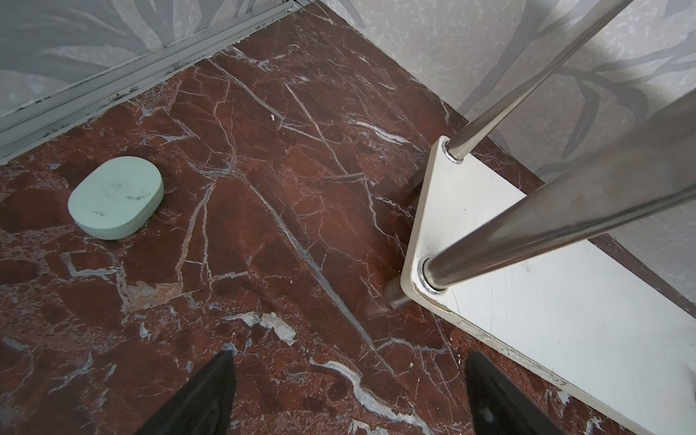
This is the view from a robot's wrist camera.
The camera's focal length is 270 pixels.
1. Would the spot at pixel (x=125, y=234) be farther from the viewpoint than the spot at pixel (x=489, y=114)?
No
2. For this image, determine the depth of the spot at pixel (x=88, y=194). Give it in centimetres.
I'd estimate 18.5 cm.
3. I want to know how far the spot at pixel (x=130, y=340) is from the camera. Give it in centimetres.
Approximately 18.1 cm.
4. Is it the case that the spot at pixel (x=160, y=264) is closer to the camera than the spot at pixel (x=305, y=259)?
Yes
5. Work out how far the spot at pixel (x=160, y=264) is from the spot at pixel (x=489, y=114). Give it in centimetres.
It comes to 31.6 cm.
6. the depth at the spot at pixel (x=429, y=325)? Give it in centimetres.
About 27.9 cm from the camera.
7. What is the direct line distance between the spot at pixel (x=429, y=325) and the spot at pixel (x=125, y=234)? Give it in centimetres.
Close to 27.3 cm.
